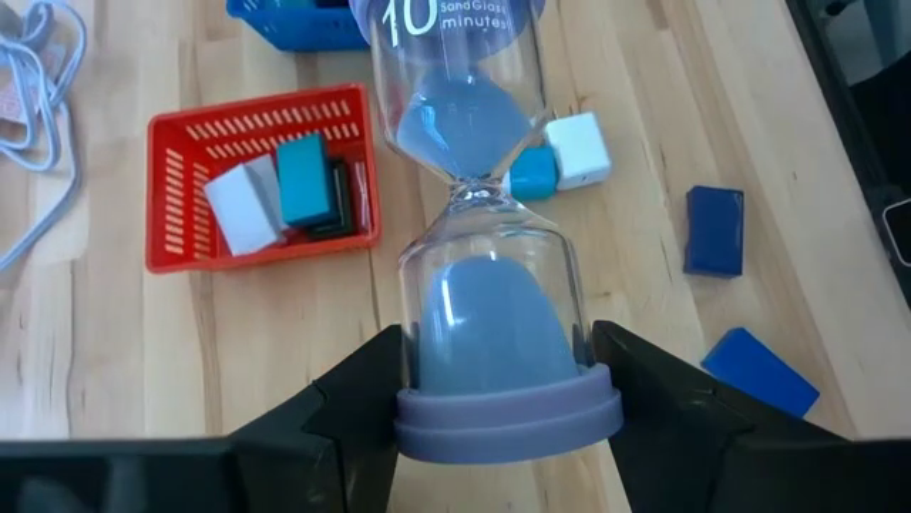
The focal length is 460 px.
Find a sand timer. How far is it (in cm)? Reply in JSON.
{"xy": [510, 398], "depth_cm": 7.2}
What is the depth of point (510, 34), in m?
0.090
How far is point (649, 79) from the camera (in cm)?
35.6
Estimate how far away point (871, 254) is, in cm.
31.6
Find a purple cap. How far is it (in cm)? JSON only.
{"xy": [543, 421], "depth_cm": 7.2}
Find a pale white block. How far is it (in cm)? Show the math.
Pixel: (574, 136)
Opposite edges: (570, 117), (587, 184)
Size in pixels = √((587 − 570)² + (184 − 117)²) = 69 px
True size ≈ 4.8 cm
Distance = focal length × true size / size in pixels = 460 × 4.8 / 69 = 32.0 cm
